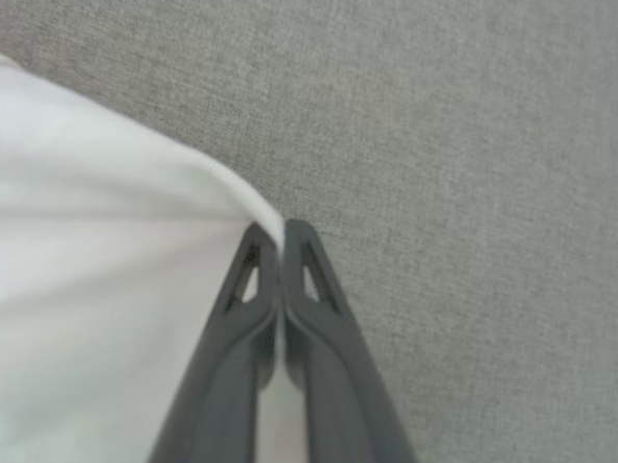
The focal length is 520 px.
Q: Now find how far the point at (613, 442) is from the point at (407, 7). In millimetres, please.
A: approx 205 mm
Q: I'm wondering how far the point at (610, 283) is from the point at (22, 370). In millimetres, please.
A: I'd say 233 mm.
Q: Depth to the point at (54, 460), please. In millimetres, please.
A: Estimated at 134 mm.
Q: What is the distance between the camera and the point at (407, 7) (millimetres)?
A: That's 195 mm.
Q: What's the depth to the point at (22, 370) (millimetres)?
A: 125 mm.
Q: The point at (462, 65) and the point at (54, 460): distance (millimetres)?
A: Around 195 mm.
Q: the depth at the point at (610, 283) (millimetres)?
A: I'd say 234 mm.
